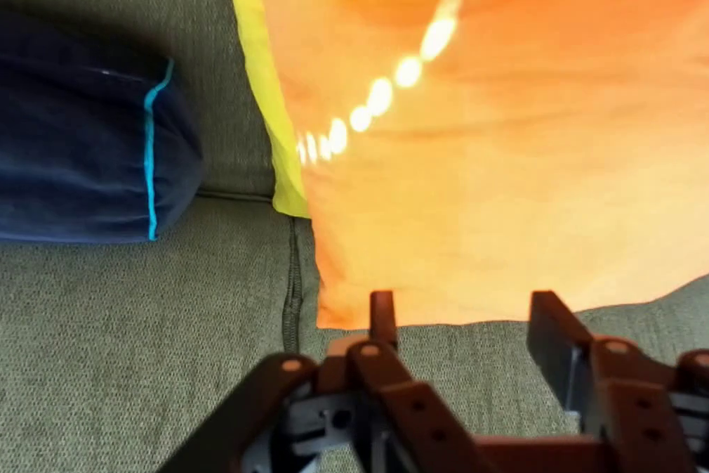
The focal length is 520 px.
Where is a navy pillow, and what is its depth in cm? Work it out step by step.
Location: (61, 157)
Endpoints: (60, 29), (60, 241)
Span in pixels = 241 - 29 = 212 px
Real span ≈ 16.4 cm
Depth = focal length · real span / span in pixels = 520 · 16.4 / 212 = 40.2 cm
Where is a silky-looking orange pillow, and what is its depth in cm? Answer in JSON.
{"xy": [547, 141], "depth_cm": 29.5}
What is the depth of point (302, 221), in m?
0.593
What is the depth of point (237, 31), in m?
0.440
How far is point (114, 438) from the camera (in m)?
0.407
